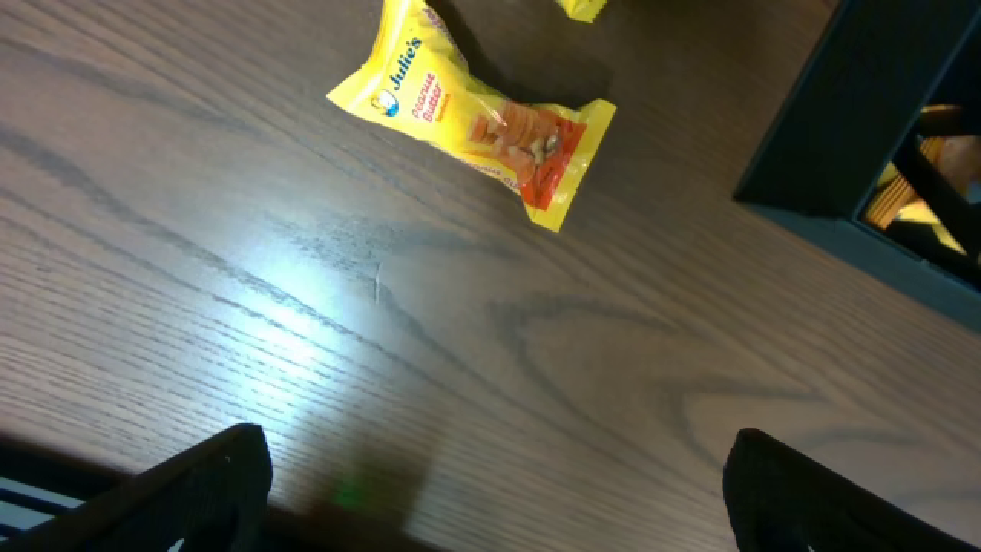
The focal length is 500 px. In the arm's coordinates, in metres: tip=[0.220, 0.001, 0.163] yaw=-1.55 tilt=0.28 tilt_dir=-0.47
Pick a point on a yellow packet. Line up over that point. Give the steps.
Yellow packet: pixel (529, 144)
Going straight down, the gripper lands at: (448, 272)
Offset right in the picture ≈ 0.035 m
Offset up in the picture ≈ 0.064 m
Picture right, in the arm's axes = (cos(yaw), sin(yaw)) = (cos(-1.55), sin(-1.55)) = (0.021, -1.000)
Picture up, in the arm's axes = (-sin(yaw), cos(yaw)) = (1.000, 0.021)
Move = offset right × picture right + offset up × picture up = 0.035 × (0.021, -1.000) + 0.064 × (1.000, 0.021) = (0.065, -0.034) m
Goal = tip + move = (0.220, 0.001) + (0.065, -0.034) = (0.285, -0.033) m
Length of the move = √(0.065² + (-0.034)²) = 0.073 m
Lined up already (within 0.02 m)? 0.073 ≥ 0.02, so no
